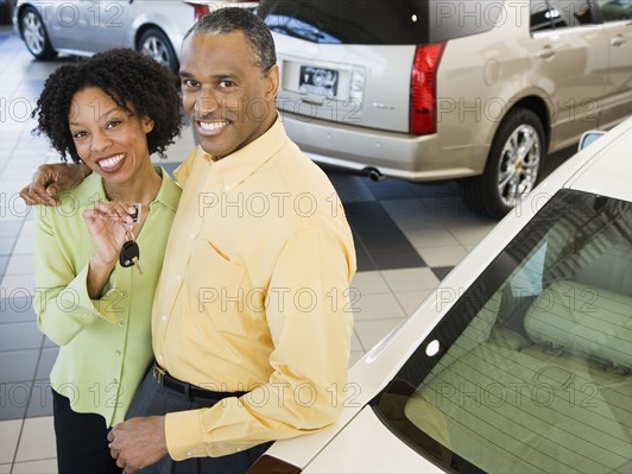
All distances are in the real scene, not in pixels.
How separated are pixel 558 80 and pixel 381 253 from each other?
5.12ft

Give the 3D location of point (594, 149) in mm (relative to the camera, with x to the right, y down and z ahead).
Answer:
(728, -230, 2107)

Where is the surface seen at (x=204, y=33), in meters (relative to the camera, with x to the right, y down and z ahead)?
(-0.21, -0.39, 1.54)

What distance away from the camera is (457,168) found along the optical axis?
463 cm

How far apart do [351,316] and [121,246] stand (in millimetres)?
496

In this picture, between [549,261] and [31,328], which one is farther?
[31,328]

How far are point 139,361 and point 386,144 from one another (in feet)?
9.11

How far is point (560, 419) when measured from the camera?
5.50 ft

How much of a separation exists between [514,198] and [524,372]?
3.45 meters

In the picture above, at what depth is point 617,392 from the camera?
170cm

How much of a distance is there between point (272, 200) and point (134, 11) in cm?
710

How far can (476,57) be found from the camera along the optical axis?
4.45m

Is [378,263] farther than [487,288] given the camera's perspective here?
Yes

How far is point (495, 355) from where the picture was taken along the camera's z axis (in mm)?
1839

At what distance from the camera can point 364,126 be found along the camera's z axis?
14.7 feet

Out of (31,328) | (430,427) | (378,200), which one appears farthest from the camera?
(378,200)

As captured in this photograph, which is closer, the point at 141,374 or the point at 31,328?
the point at 141,374

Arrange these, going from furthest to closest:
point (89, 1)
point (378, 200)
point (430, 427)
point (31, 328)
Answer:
point (89, 1), point (378, 200), point (31, 328), point (430, 427)

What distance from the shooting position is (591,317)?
183cm

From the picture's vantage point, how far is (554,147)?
17.5 ft

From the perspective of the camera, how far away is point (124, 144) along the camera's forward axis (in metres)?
1.81

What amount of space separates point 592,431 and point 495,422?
193 mm

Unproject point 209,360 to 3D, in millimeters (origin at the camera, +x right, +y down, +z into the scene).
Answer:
(-216, 251, 1638)
